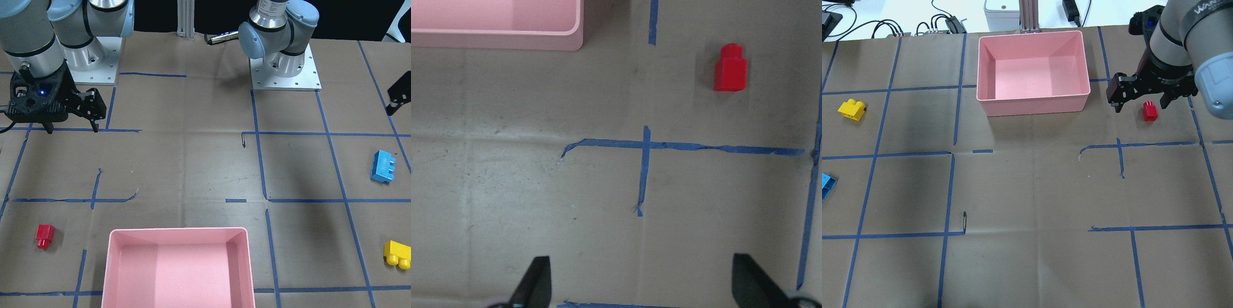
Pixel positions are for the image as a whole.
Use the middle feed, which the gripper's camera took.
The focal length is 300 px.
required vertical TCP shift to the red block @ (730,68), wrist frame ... Up by 14.6 cm.
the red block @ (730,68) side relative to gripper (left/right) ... Right.
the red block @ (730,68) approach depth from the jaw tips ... 22.6 cm.
